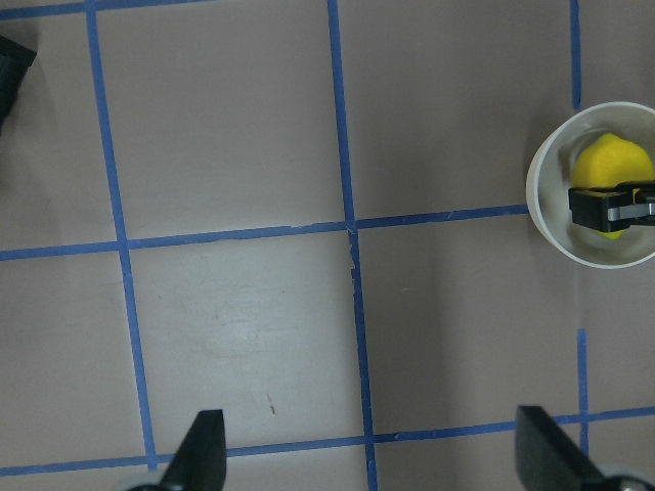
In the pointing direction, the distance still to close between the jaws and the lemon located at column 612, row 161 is 29.3 cm.
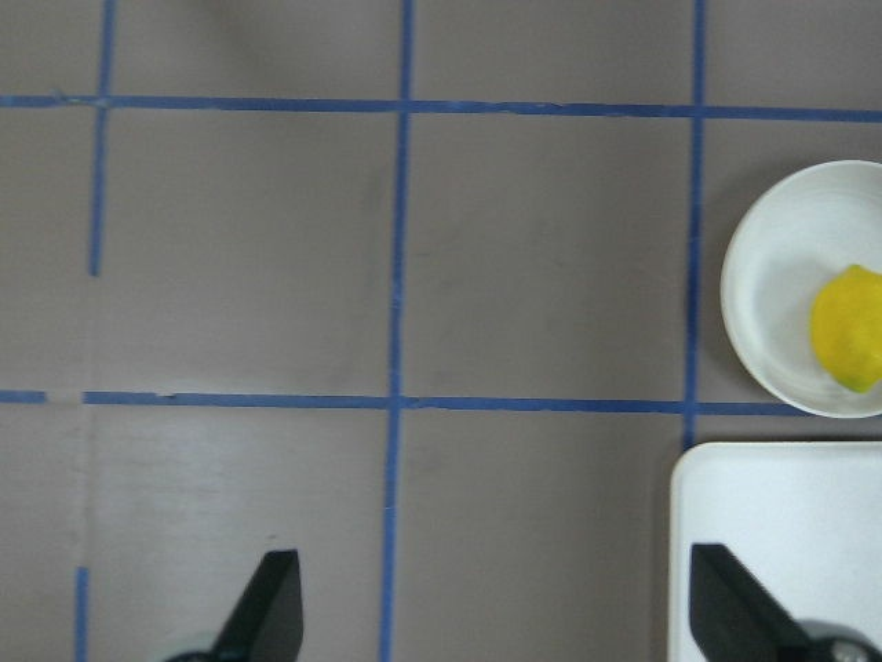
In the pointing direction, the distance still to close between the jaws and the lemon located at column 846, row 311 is 31.2 cm.
